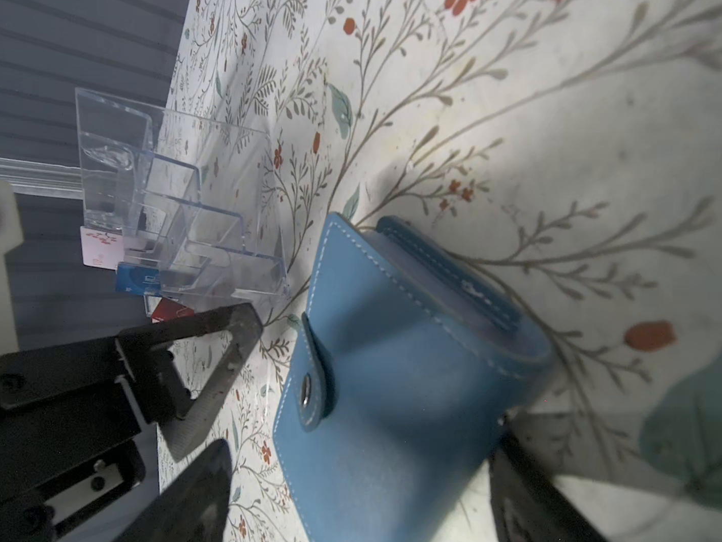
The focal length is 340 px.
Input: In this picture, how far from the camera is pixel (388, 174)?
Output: 0.132m
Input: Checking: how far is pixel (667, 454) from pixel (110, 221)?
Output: 0.306m
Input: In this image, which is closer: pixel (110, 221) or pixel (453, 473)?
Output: Pixel (453, 473)
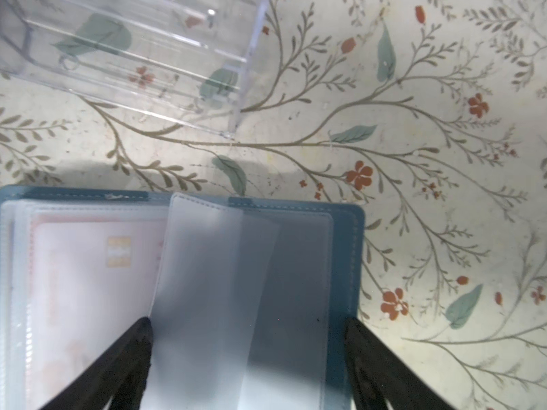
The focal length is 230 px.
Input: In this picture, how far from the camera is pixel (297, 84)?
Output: 0.126m
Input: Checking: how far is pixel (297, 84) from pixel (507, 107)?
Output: 0.141m
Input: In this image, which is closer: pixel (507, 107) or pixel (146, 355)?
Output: Pixel (146, 355)
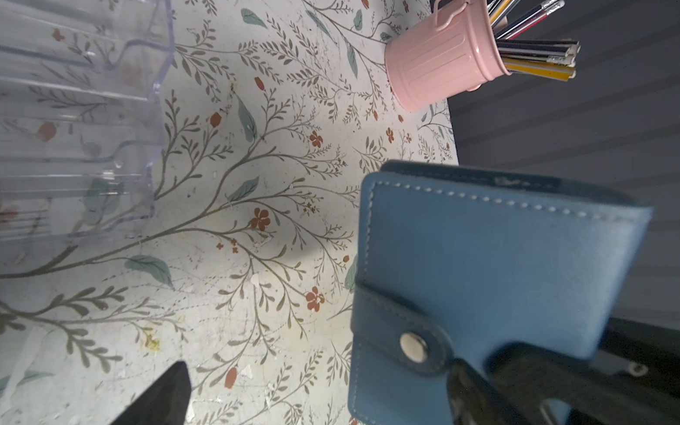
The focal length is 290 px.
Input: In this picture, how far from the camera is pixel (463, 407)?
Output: 0.088m
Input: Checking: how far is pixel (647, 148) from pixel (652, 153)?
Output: 0.008m
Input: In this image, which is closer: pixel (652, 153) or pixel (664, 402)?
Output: Pixel (664, 402)
